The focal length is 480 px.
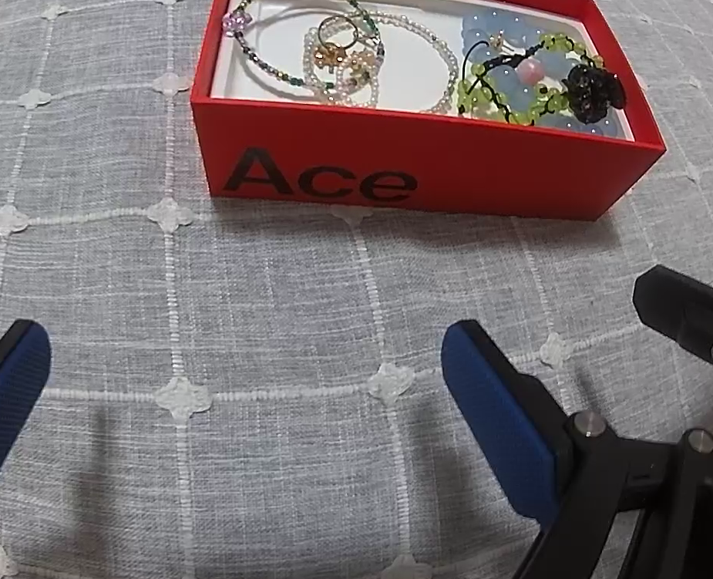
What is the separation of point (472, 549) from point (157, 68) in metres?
0.245

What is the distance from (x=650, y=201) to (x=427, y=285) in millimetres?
141

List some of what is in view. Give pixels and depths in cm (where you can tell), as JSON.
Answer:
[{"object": "red box", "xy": [425, 178], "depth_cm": 16.8}, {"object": "dark beaded bracelet", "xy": [264, 55]}, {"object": "green bead bracelet", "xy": [521, 117]}]

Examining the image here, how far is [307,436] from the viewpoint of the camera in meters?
0.152

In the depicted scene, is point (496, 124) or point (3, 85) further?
point (3, 85)

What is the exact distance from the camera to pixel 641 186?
21.6 cm

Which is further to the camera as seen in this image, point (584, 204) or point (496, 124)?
point (584, 204)

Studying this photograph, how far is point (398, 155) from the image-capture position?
154mm

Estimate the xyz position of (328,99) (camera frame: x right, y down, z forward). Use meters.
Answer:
(-0.008, -0.067, 0.158)

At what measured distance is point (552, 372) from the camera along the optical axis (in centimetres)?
17.4

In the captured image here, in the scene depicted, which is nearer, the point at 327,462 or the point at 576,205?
the point at 327,462

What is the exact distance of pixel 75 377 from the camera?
0.142 metres

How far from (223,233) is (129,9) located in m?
0.151

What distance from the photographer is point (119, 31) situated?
0.646 feet

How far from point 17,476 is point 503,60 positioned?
9.42 inches

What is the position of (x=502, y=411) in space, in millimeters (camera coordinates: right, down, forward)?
(30, 25, 89)

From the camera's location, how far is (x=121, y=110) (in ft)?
0.594

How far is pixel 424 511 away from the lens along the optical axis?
150 millimetres
